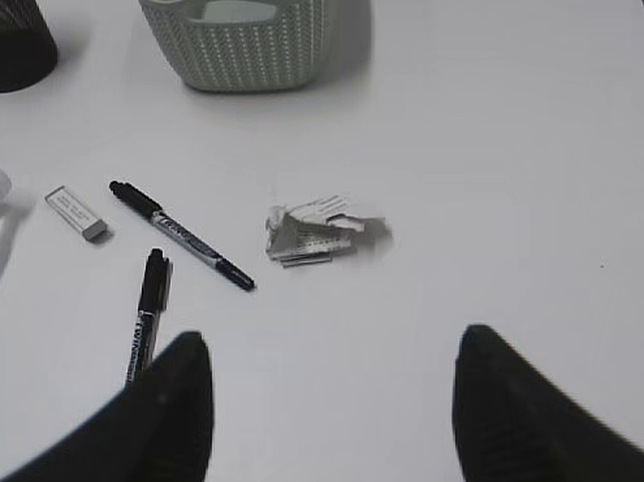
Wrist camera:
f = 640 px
Checking: how far is the point at (26, 259) from my camera right now?
=> 42.9 cm.
How far is the point at (366, 478) away from the point at (258, 303)?
=> 12.4 cm.
What's the distance between the point at (299, 172) and the point at (43, 4)?
=> 33.3 cm.
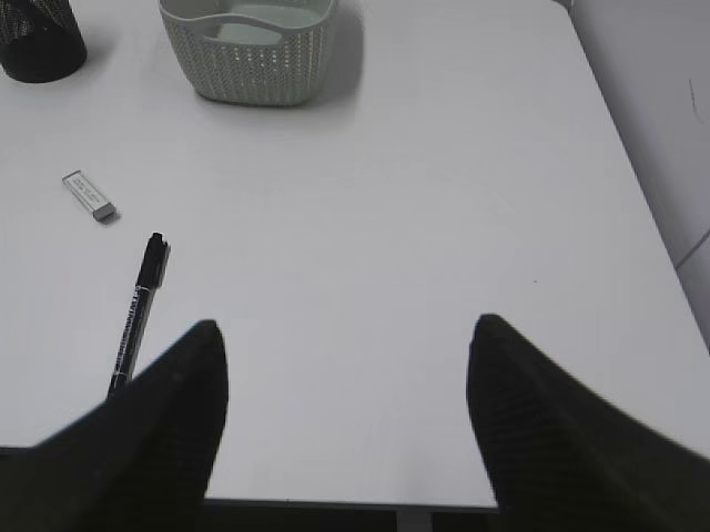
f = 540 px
Checking: how far is the point at (690, 331) from my camera right now?
=> 38.7 cm.
How far is the point at (269, 157) away from the point at (337, 479)?
=> 26.8 cm.
What's the distance between the point at (115, 331) and the point at (686, 231)?
=> 43.7 cm.
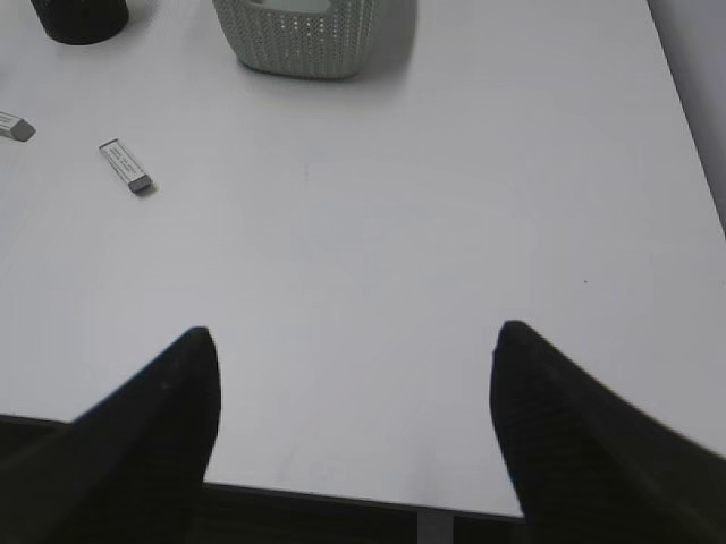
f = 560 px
Checking: how far is the point at (535, 455) from my camera right now?
=> 9.9 cm.
How far is the point at (703, 452) away from the point at (34, 353)?
=> 37.0 cm.
What's the distance between the point at (256, 322) and the point at (633, 169)?
=> 32.1 cm.
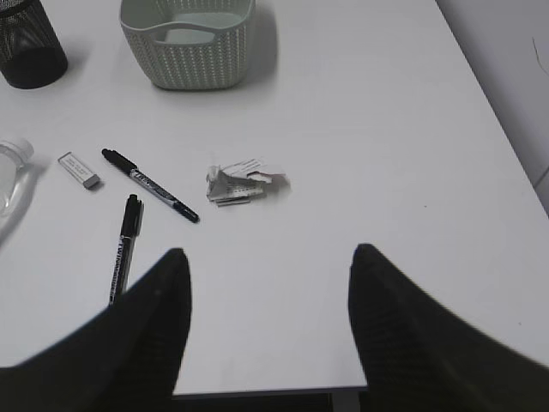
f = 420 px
Checking: how far is the point at (16, 336) from my camera right now?
=> 33.6 cm.
How far is the point at (36, 134) away from the point at (139, 77)?
=> 13.6 cm.
What's the distance between the point at (456, 261) and the point at (280, 239)?
=> 15.5 cm.
